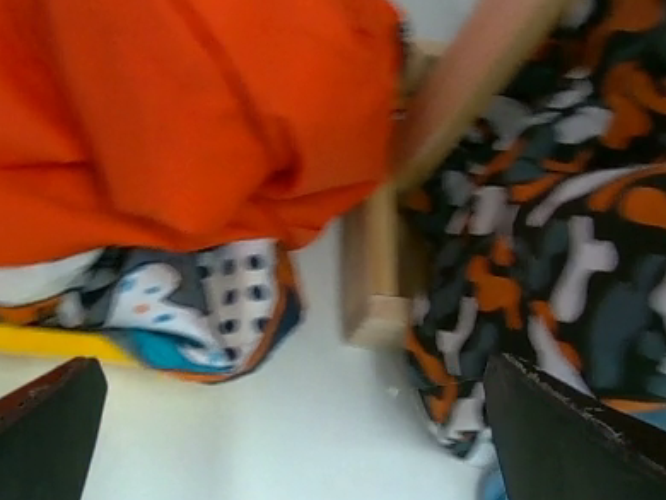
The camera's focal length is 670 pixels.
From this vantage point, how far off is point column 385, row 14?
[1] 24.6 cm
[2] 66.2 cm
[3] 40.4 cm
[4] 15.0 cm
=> [3]
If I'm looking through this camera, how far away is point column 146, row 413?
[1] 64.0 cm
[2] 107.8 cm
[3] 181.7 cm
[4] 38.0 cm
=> [4]
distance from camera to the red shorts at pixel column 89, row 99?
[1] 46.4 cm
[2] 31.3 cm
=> [2]
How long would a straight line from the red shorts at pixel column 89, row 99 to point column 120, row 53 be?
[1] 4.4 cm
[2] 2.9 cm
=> [2]
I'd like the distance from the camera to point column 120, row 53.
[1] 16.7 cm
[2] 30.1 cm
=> [2]
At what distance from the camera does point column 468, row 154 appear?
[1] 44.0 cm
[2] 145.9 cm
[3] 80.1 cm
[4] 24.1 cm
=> [1]
